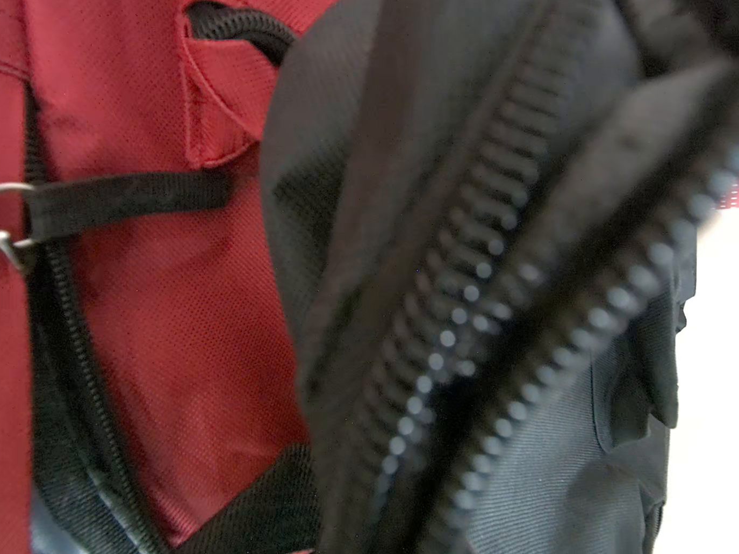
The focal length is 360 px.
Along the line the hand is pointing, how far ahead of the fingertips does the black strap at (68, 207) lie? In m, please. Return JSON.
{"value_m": 0.010}
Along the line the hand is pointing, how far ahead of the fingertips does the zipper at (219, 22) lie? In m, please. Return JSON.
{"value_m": 0.038}
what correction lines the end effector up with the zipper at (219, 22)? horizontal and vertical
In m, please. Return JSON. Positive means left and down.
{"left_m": 0.042, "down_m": -0.092}
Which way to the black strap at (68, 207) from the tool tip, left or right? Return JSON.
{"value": "left"}
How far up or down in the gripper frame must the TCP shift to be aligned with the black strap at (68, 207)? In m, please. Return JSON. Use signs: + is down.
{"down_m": -0.058}
